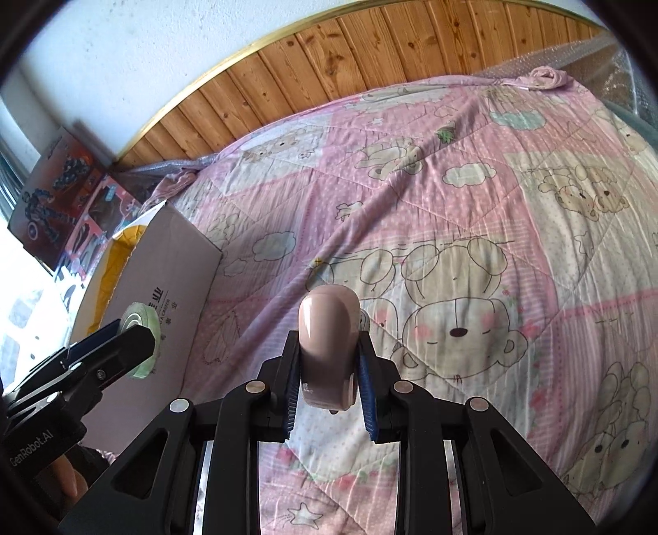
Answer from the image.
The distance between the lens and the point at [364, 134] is 38.0 centimeters.
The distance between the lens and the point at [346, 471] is 14.7 centimeters.
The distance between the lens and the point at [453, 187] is 24.9 centimeters.
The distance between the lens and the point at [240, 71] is 42.3 centimeters.
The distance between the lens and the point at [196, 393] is 24.2 centimeters.
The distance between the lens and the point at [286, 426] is 6.8 centimeters.
